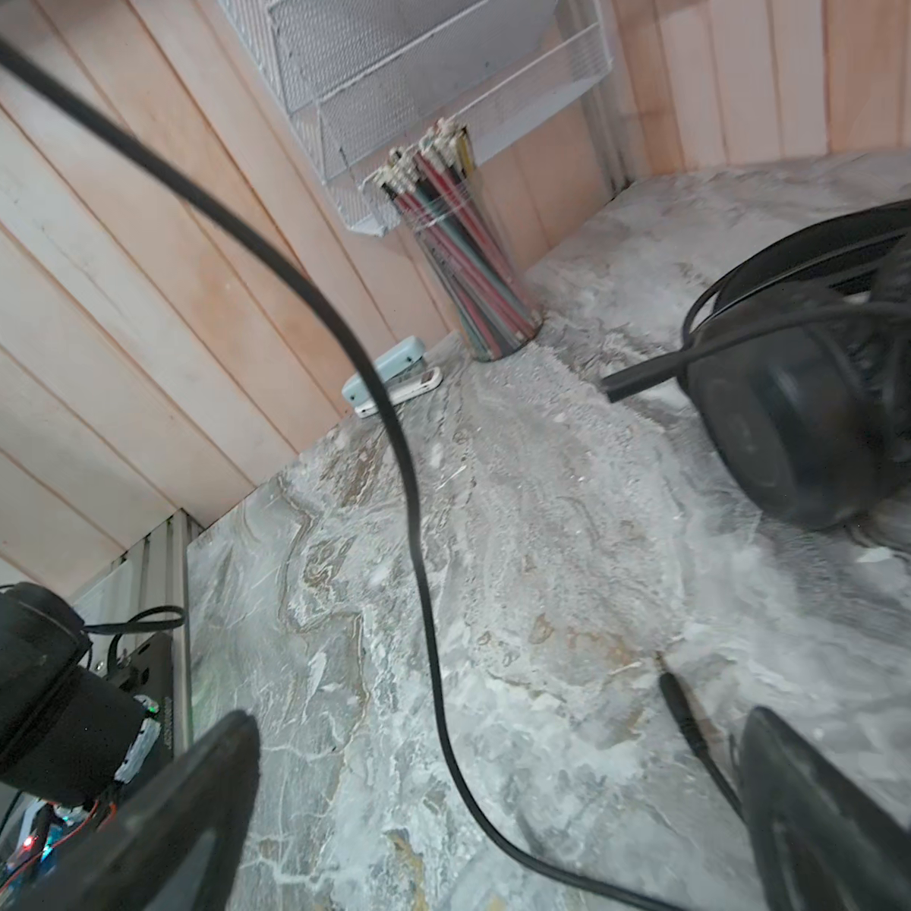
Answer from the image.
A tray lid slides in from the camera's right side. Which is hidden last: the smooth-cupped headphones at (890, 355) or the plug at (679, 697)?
the plug
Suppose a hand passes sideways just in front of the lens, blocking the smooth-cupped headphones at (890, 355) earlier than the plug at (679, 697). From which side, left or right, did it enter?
right
